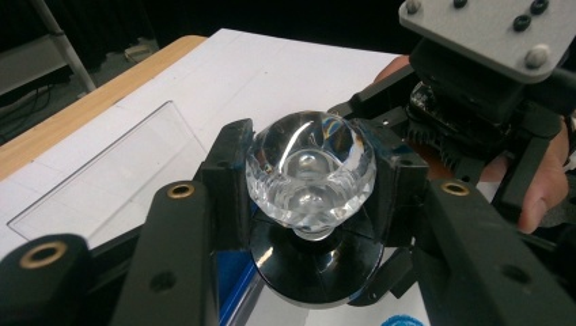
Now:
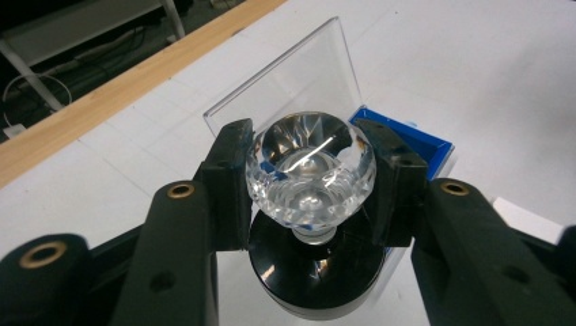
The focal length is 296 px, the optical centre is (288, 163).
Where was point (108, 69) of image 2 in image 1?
[5, 135]
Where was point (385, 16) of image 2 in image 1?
[255, 77]
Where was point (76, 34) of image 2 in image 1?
out of view
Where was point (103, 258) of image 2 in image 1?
on the gripper
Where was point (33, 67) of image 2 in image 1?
out of view
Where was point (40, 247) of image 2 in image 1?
on the gripper
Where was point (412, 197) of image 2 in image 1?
on the gripper
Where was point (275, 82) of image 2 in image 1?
[101, 174]
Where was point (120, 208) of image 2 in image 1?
out of view
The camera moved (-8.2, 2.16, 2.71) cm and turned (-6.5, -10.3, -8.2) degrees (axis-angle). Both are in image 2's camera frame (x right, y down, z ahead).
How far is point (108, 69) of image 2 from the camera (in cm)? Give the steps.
Same point in image 1: (5, 135)
Lens distortion: small
With the camera's turn undone = (5, 135) rotated by (6.5, 10.3, 8.2) degrees = (96, 74)
Shift in x = 96 - 108 = -12 px
Pixels from centre = 96 - 288 = -192 px
Depth = (focal length · move right - pixels from centre · move ahead) / shift = (296 · (-8.2) - (-192) · 2.71) / (-12) = (-2427.2 - (-520.32)) / (-12) = -1906.88 / (-12) = 158.9 cm
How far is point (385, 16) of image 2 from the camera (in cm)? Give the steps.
Same point in image 1: (255, 77)
Lens distortion: small
With the camera's turn undone = (255, 77) rotated by (6.5, 10.3, 8.2) degrees = (324, 39)
Shift in x = 324 - 385 = -61 px
Pixels from centre = 324 - 288 = 36 px
Depth = (focal length · move right - pixels from centre · move ahead) / shift = (296 · (-8.2) - 36 · 2.71) / (-61) = (-2427.2 - 97.56) / (-61) = -2524.76 / (-61) = 41.4 cm
